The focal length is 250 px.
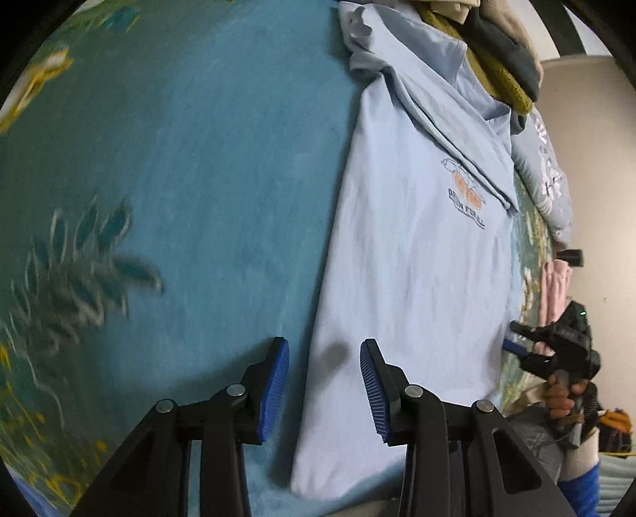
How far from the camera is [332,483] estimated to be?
149mm

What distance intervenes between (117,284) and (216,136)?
103 millimetres

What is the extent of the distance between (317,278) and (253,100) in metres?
0.13

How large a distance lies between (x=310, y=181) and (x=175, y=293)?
0.357 ft

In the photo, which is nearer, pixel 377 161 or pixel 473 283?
pixel 377 161

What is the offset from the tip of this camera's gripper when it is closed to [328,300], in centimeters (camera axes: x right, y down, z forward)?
(0.6, -2.1, 1.8)

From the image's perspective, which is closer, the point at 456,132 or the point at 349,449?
the point at 349,449

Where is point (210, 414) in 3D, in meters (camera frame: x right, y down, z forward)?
(-0.035, 0.045, 0.064)

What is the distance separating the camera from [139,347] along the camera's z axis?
0.10 m

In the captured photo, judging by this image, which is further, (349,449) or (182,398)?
(349,449)

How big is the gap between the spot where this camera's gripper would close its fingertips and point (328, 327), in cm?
1.8

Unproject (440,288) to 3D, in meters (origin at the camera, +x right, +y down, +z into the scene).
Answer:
(0.114, 0.011, 0.211)

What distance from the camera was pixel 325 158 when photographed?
6.22 inches

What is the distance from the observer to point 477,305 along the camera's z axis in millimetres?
251

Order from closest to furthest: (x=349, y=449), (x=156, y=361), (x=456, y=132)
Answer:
(x=156, y=361) < (x=349, y=449) < (x=456, y=132)

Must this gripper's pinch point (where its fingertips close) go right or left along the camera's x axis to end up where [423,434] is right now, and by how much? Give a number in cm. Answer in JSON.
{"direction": "right", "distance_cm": 3.0}

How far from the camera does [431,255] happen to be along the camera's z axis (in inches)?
8.14

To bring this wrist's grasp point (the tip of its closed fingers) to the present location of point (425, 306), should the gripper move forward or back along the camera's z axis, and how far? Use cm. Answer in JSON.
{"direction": "forward", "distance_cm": 6.8}

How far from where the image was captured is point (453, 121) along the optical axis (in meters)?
0.24

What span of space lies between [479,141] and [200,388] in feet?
1.45

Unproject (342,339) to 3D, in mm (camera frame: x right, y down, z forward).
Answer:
(14, 40, 151)

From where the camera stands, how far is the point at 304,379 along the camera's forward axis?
146 mm

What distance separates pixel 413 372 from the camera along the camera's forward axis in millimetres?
190

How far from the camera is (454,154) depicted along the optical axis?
229mm

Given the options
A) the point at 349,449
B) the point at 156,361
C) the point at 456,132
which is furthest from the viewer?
the point at 456,132

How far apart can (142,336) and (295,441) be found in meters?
0.12

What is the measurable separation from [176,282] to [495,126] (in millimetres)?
498
